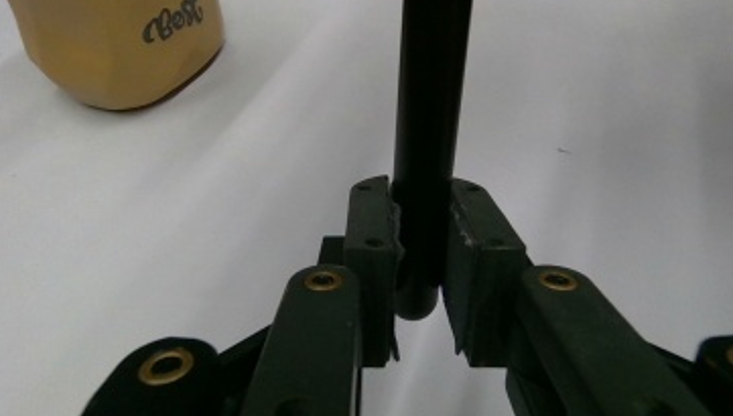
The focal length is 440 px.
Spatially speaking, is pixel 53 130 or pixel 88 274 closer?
pixel 88 274

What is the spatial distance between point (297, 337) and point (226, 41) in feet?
0.71

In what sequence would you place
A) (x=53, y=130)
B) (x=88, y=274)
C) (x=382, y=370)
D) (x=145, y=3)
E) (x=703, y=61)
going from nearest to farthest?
(x=382, y=370) → (x=88, y=274) → (x=145, y=3) → (x=53, y=130) → (x=703, y=61)

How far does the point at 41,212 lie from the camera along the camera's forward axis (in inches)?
6.73

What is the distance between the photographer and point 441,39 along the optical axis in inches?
3.09

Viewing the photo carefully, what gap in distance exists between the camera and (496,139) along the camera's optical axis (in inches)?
7.51

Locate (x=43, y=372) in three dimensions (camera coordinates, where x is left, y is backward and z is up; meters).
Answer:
(0.096, -0.134, -0.049)

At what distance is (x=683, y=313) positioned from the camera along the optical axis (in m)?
0.14

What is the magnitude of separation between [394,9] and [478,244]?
0.22 m

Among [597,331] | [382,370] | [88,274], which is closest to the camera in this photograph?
[597,331]

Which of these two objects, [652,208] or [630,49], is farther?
[630,49]

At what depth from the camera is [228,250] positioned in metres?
0.16

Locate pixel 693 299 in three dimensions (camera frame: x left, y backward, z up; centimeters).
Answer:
(-11.1, -14.3, -3.1)

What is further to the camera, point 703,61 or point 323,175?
point 703,61

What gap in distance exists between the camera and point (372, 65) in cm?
22.3

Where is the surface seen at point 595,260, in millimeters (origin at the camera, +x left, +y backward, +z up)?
(-82, -153, -19)

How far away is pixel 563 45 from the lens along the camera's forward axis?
0.766 ft

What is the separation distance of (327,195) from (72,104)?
0.435ft

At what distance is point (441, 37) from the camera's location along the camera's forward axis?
78mm

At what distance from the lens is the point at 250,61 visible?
22.6 centimetres

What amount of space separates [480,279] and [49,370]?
0.437 ft

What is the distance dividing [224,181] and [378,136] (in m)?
0.07

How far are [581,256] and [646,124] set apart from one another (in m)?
0.09
